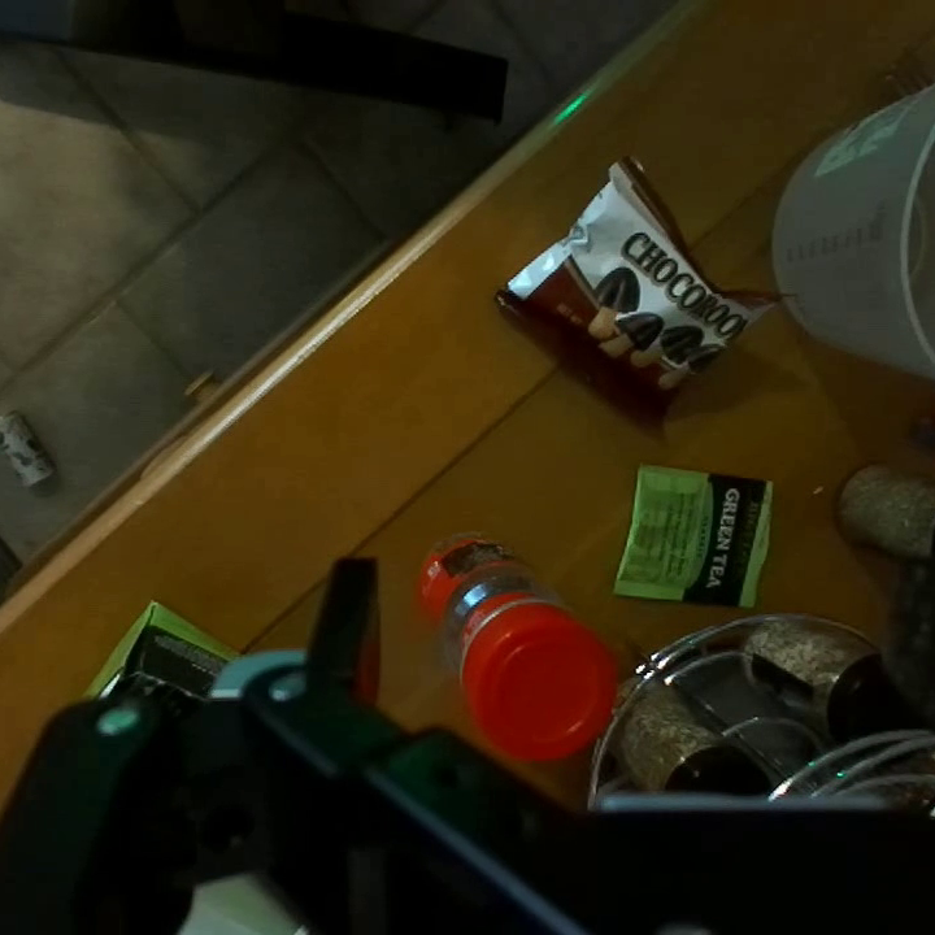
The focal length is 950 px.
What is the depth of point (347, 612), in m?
0.137
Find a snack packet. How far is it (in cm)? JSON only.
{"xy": [616, 303], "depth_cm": 41.9}
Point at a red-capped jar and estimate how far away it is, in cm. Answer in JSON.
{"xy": [530, 657], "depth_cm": 33.2}
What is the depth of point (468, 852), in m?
0.082
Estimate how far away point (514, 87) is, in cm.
129.4
